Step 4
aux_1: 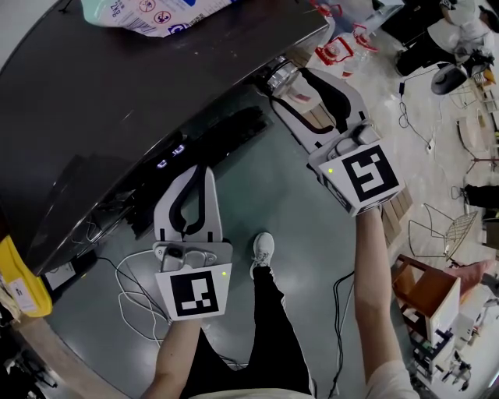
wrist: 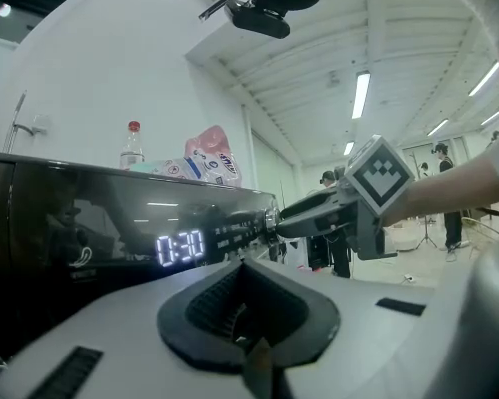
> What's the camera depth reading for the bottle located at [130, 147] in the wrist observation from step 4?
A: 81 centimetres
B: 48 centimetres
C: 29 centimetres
C
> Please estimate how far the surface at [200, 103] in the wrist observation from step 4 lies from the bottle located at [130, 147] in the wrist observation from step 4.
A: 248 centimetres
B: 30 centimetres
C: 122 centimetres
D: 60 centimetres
C
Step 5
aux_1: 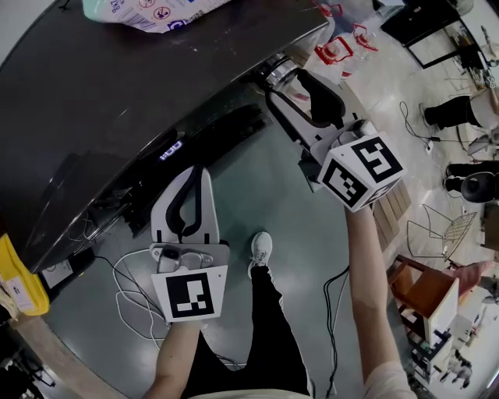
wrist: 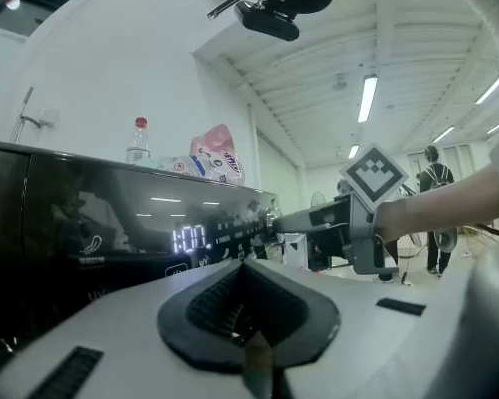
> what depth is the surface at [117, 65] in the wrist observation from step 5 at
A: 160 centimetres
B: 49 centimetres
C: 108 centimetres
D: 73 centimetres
B
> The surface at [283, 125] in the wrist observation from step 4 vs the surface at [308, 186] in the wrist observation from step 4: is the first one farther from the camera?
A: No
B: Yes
A
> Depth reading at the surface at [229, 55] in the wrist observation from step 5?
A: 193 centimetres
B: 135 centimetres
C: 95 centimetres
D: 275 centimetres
B
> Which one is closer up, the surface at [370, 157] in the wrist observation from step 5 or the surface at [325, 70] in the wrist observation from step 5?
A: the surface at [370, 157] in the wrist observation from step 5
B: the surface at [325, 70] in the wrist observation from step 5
A
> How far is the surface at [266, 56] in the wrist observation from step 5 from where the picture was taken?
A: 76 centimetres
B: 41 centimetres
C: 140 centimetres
C
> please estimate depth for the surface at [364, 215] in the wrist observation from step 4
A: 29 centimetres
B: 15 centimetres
B
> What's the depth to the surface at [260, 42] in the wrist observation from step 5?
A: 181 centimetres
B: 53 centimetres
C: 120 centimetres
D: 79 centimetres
C
